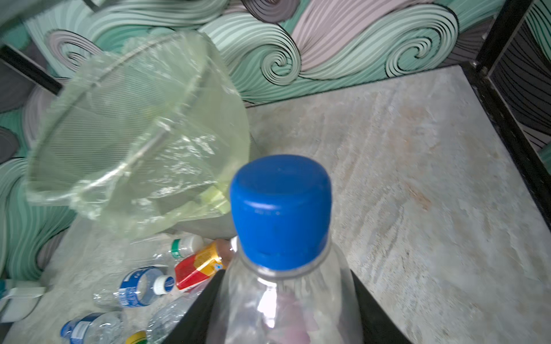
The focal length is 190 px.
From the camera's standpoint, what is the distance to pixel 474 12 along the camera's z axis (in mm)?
407

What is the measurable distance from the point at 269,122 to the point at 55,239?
2.392 feet

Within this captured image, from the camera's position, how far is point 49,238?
23.65 inches

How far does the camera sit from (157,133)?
177mm

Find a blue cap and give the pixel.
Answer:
(281,268)

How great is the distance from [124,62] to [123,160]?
0.836 ft

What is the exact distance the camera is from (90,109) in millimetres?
312

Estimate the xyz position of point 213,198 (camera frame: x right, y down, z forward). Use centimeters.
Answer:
(-9.0, 3.6, 26.3)

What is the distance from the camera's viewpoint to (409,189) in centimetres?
36.0

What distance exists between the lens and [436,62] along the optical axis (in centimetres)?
48.8

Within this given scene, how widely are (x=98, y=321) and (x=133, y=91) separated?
0.437 m

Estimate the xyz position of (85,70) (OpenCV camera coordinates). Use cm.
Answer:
(-31.5, -14.9, 31.2)

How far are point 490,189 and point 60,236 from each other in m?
1.058

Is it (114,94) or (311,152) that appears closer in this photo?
(114,94)

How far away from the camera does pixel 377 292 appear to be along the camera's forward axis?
0.989 ft

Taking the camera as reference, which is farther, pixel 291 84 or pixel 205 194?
pixel 291 84

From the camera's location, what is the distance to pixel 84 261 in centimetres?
49.9

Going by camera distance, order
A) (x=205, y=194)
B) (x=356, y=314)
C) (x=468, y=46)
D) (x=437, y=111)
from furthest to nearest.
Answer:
(x=468, y=46), (x=437, y=111), (x=205, y=194), (x=356, y=314)
